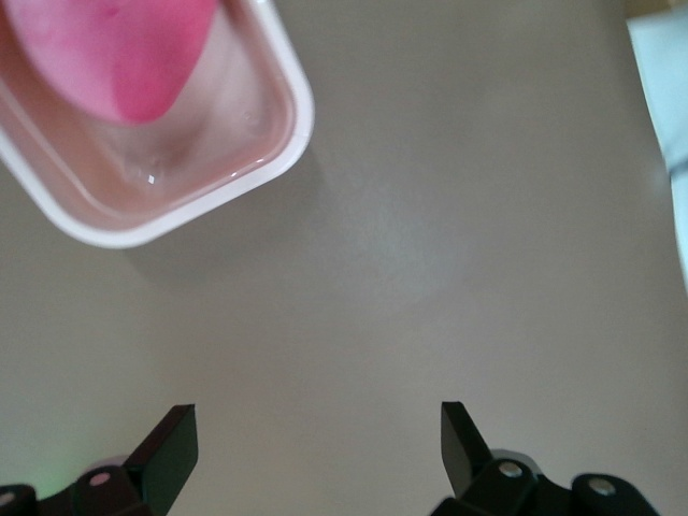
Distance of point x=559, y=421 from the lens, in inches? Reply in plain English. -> Along the camera's viewing axis, point x=559, y=421 is 26.1 in out.
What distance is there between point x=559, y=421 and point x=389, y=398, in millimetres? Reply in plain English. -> Taking depth into account, point x=559, y=421 and point x=389, y=398 are 293 mm apart.
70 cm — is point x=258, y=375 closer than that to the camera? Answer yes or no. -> Yes.
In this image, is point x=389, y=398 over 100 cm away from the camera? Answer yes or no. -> No.
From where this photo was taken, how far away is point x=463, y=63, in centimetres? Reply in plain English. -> Point x=463, y=63 appears at a camera distance of 47.9 cm.
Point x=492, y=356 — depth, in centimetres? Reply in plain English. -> The z-distance from the camera to point x=492, y=356 is 60.5 cm.
